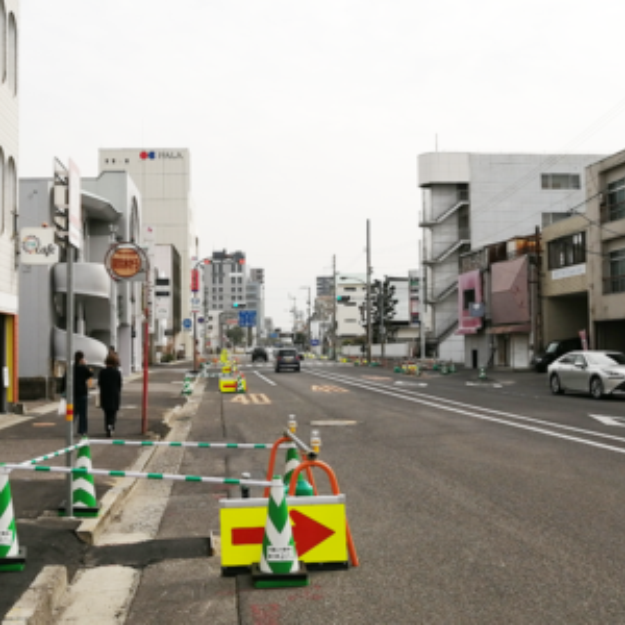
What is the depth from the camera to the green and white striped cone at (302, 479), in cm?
640.6
